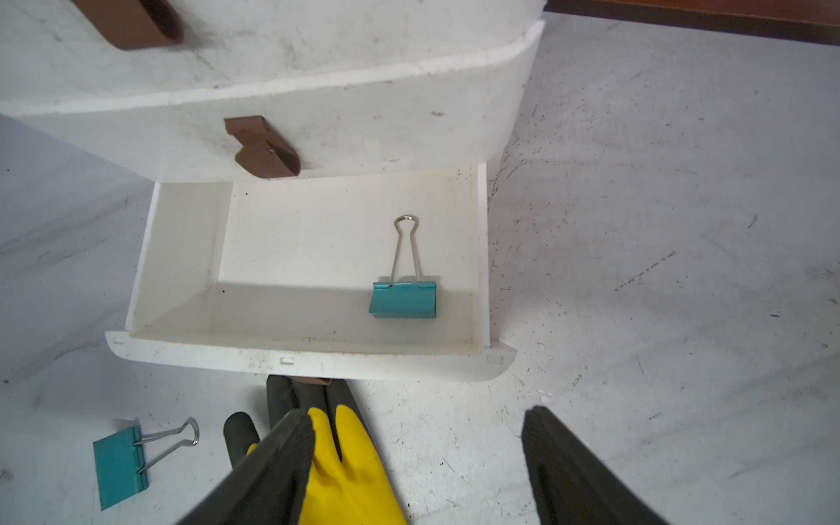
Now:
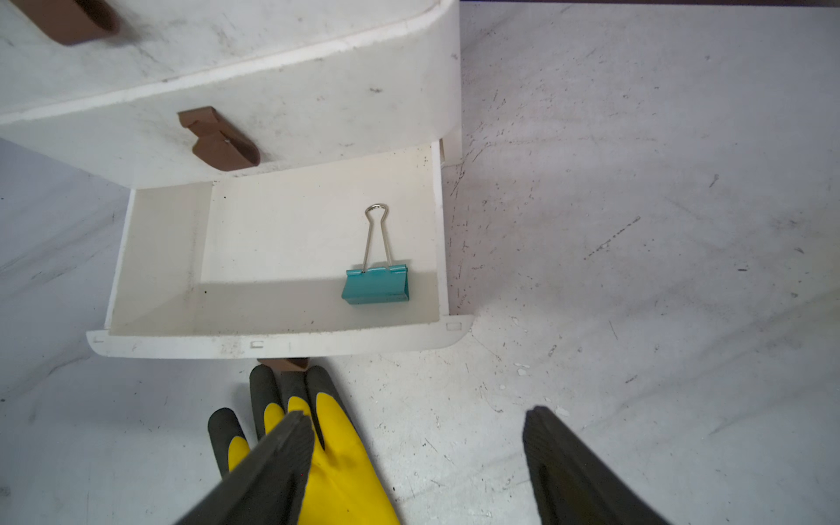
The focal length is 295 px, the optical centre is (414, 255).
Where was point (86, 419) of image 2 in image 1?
[94, 409]
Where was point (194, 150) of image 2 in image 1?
[237, 157]
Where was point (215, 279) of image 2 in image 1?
[233, 277]
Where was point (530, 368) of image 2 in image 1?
[553, 396]
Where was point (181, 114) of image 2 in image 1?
[228, 121]
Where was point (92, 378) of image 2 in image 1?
[101, 367]
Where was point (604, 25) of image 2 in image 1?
[651, 47]
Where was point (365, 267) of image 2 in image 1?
[392, 280]
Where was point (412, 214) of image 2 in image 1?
[442, 228]
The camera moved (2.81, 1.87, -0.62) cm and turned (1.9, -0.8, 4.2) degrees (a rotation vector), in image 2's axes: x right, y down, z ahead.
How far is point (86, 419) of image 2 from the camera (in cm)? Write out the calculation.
In image 1: (94, 409)
Lens distortion: small, but non-square pixels can throw off triangulation
Depth ~ 27.9 cm
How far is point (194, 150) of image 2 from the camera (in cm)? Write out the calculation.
In image 1: (237, 157)
Lens distortion: small
Without the rotation = (237, 157) rotated by (-1.9, 0.8, -4.2) degrees = (238, 181)
Shift in x = 238 - 194 = 44 px
Pixels from centre = 238 - 414 = -176 px
Depth = (focal length * move right - pixels from centre * move ahead) / shift = (295 * 2.81 - (-176) * (-0.62)) / 44 = (828.95 - 109.12) / 44 = 719.83 / 44 = 16.4 cm
